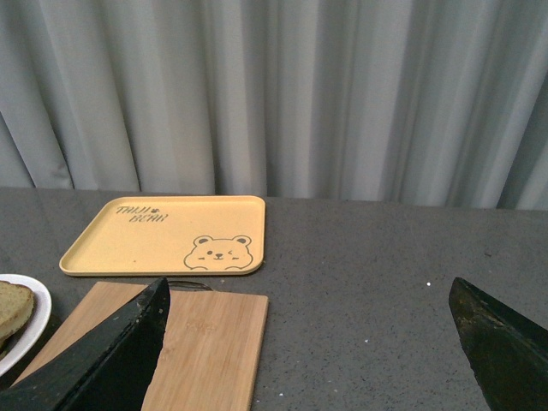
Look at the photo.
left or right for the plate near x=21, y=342 left
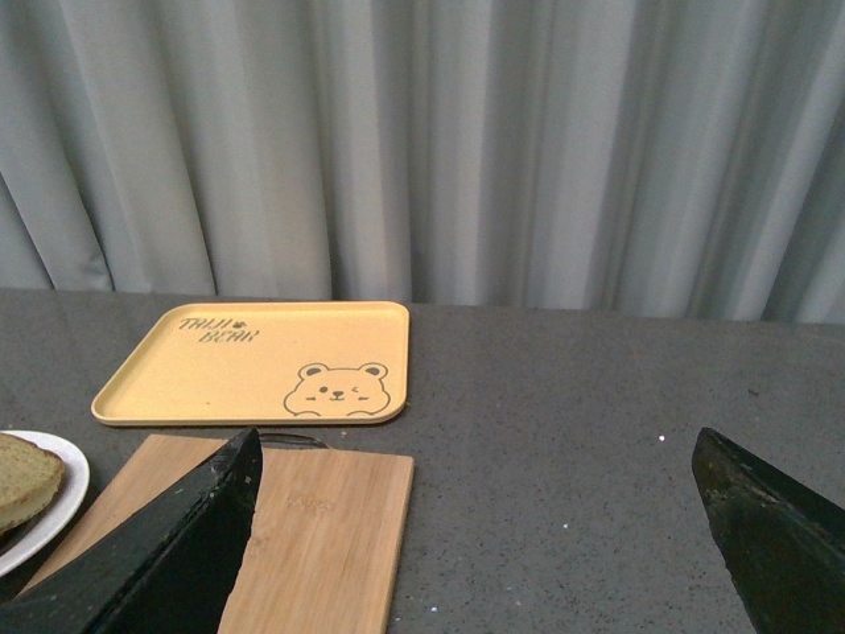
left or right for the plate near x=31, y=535 left
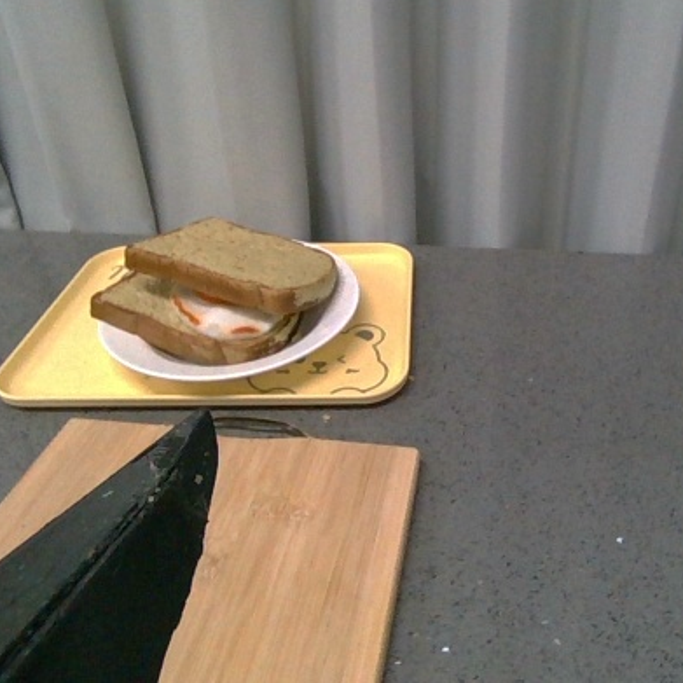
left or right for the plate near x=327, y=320 left
